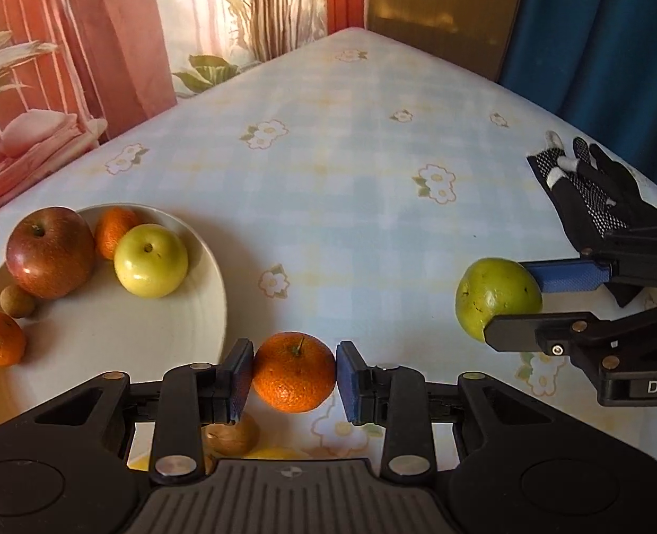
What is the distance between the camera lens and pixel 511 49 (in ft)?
2.201

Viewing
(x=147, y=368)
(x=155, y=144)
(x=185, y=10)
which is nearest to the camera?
(x=147, y=368)

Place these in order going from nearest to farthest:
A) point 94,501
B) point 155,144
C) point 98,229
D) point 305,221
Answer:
point 94,501 < point 98,229 < point 305,221 < point 155,144

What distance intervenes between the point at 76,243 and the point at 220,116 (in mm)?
214

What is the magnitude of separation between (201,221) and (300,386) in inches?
7.43

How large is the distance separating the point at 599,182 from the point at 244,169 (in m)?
0.333

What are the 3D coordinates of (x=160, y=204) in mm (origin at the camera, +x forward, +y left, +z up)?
(302, 137, 51)

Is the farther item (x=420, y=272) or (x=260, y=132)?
(x=260, y=132)

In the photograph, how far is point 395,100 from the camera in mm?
398

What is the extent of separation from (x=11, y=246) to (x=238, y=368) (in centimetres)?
20.1

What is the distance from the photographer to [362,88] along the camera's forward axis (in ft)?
1.344

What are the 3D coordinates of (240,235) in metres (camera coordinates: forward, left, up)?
(0.286, 0.065, 0.023)

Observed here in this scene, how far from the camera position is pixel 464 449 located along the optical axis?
0.082 meters

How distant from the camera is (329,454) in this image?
0.204 meters

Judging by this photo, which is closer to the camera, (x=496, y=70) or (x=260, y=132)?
(x=260, y=132)

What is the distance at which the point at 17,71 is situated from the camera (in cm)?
29.5

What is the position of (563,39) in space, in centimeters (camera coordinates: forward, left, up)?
(54.8, -44.8, 41.0)

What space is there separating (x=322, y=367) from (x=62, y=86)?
446 mm

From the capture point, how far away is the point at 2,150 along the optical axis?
1.097 feet

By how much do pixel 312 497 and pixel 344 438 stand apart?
0.556ft

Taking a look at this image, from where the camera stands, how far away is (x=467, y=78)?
0.442m

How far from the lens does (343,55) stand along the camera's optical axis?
1.511 feet

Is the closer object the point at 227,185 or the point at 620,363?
the point at 620,363
